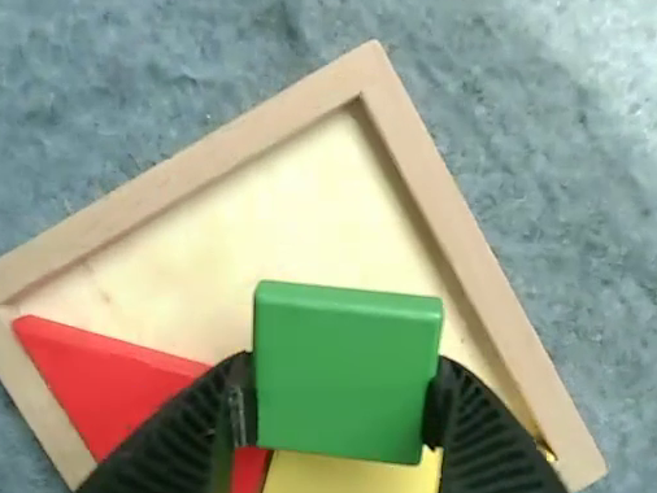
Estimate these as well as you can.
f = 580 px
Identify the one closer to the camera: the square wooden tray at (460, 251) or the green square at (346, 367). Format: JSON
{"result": "green square"}
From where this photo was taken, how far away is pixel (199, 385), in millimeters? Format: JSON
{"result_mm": 109}
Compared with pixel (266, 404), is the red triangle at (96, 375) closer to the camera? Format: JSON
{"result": false}
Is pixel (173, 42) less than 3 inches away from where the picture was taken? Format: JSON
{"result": false}
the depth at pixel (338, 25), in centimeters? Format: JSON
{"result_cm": 14.6}
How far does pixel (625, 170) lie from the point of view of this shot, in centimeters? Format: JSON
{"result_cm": 14.7}
